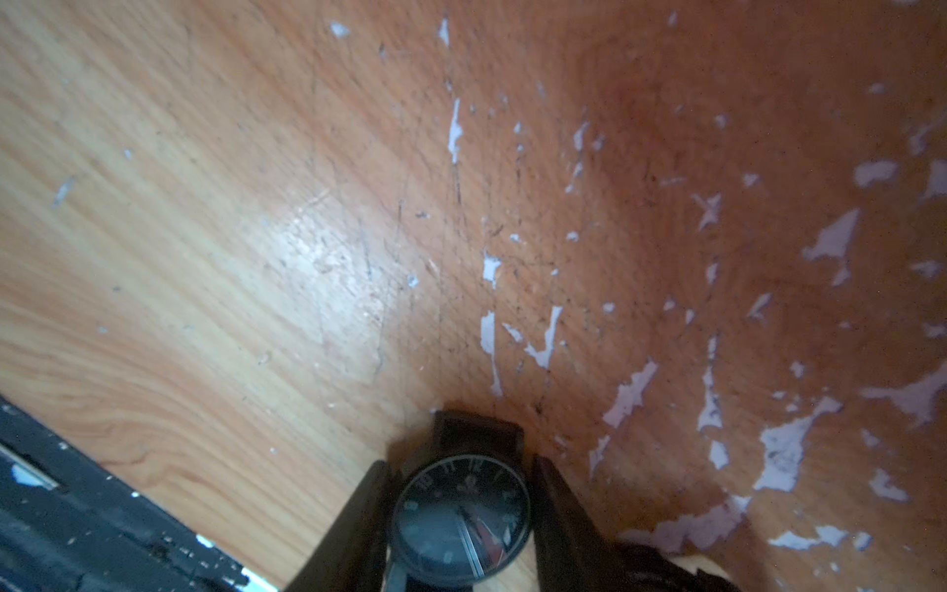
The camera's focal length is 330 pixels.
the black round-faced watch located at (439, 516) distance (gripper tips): 15 millimetres
